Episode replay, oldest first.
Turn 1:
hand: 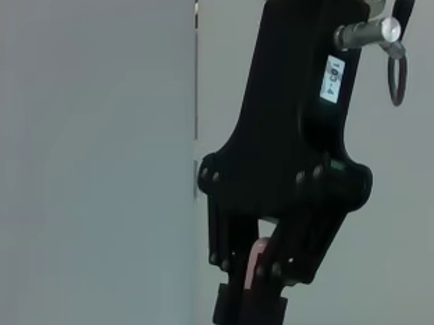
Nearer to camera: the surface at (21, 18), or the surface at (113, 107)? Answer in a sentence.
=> When the surface at (21, 18) and the surface at (113, 107) are compared by distance to the camera, the closer is the surface at (21, 18).
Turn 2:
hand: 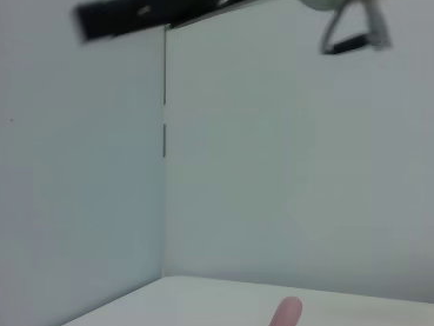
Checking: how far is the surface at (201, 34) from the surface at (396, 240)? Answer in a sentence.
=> The actual distance between the surface at (201, 34) and the surface at (396, 240) is close to 14.2 inches.
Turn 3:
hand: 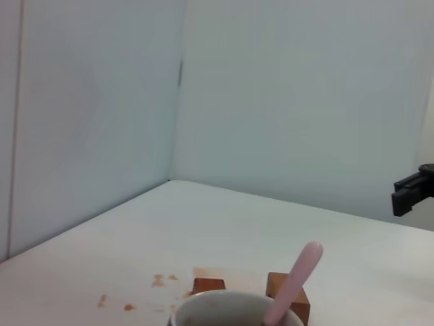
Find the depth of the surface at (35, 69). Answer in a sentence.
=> The surface at (35, 69) is at a depth of 22.1 inches.
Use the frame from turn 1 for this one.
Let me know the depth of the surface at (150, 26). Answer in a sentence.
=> The estimated depth of the surface at (150, 26) from the camera is 34.2 inches.
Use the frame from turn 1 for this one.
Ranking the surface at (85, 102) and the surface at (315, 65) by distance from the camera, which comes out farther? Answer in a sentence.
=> Given the surface at (85, 102) and the surface at (315, 65), the farther one from the lens is the surface at (85, 102).
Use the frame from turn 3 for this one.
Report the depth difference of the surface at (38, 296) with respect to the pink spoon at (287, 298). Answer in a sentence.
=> How much farther the surface at (38, 296) is than the pink spoon at (287, 298) from the camera: 6.6 inches.
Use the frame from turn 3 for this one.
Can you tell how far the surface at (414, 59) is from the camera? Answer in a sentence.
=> The distance from the camera to the surface at (414, 59) is 32.8 inches.
